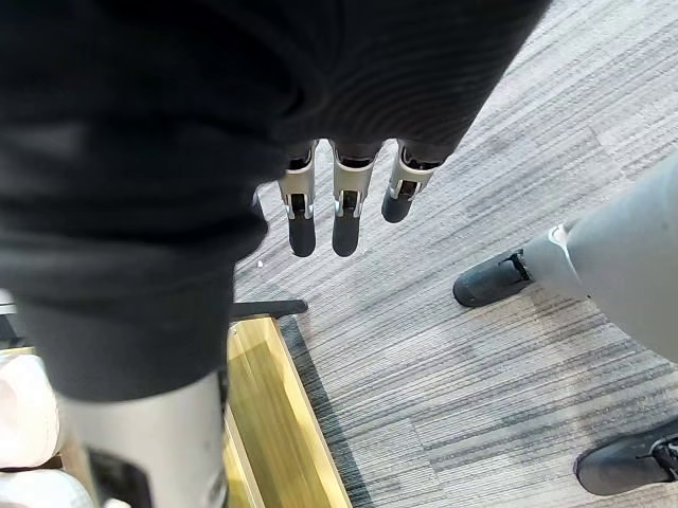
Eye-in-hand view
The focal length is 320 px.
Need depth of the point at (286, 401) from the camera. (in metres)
0.570
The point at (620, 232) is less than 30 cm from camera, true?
Yes
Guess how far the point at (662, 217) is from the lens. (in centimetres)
13.4
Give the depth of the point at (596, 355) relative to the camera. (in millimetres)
455
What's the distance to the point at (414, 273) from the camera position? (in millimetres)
574
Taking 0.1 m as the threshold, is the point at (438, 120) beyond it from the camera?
No
